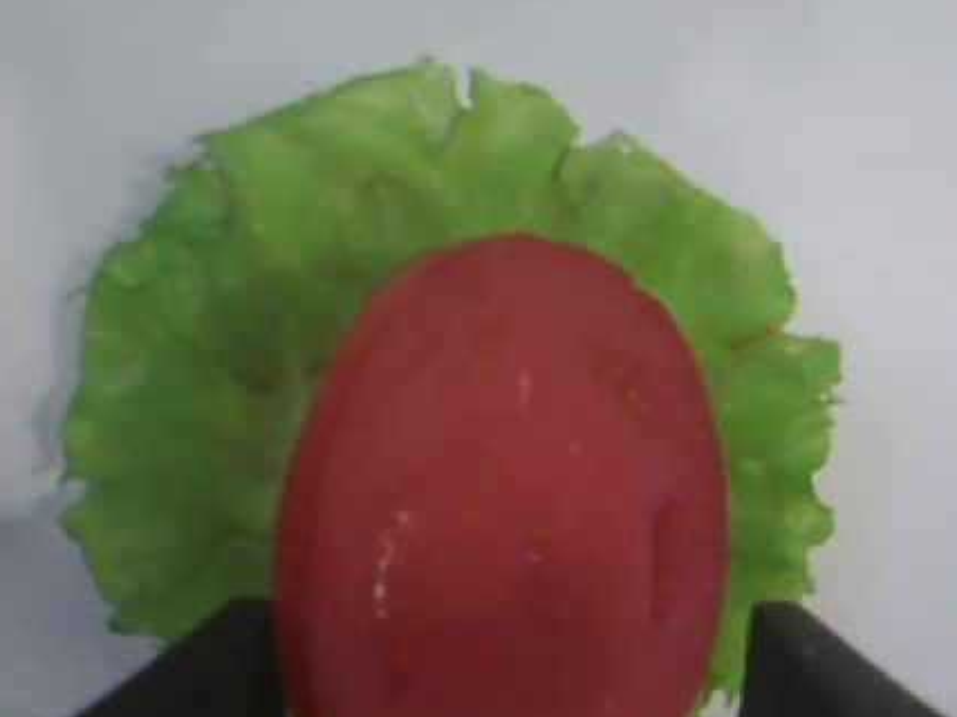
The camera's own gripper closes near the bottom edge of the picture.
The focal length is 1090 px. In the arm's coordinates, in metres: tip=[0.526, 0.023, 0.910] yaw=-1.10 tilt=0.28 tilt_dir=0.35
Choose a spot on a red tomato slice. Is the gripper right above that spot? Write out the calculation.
Red tomato slice: at (505, 561)
Spot straight below the gripper: (517, 683)
Error right in the picture ≈ -0.001 m
Error up in the picture ≈ 0.014 m
Picture right, in the arm's axes = (cos(yaw), sin(yaw)) = (cos(-1.10), sin(-1.10)) = (0.454, -0.891)
Picture up, in the arm's axes = (-sin(yaw), cos(yaw)) = (0.891, 0.454)
Move = error right · picture right + error up · picture up = -0.001 · (0.454, -0.891) + 0.014 · (0.891, 0.454) = (0.012, 0.007) m
Target = tip + move = (0.526, 0.023) + (0.012, 0.007) = (0.538, 0.030) m
Distance to move = √(0.012² + 0.007²) = 0.014 m
Lined up (within 0.02 m)? 0.014 < 0.02, so yes
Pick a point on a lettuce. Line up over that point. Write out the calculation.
Lettuce: at (247, 334)
Spot straight below the gripper: (517, 683)
Error right in the picture ≈ -0.038 m
Error up in the picture ≈ 0.040 m
Picture right, in the arm's axes = (cos(yaw), sin(yaw)) = (cos(-1.10), sin(-1.10)) = (0.454, -0.891)
Picture up, in the arm's axes = (-sin(yaw), cos(yaw)) = (0.891, 0.454)
Move = error right · picture right + error up · picture up = -0.038 · (0.454, -0.891) + 0.040 · (0.891, 0.454) = (0.018, 0.052) m
Target = tip + move = (0.526, 0.023) + (0.018, 0.052) = (0.544, 0.075) m
Distance to move = √(0.018² + 0.052²) = 0.055 m
Lined up before the move (within 0.02 m)? 0.055 ≥ 0.02, so no
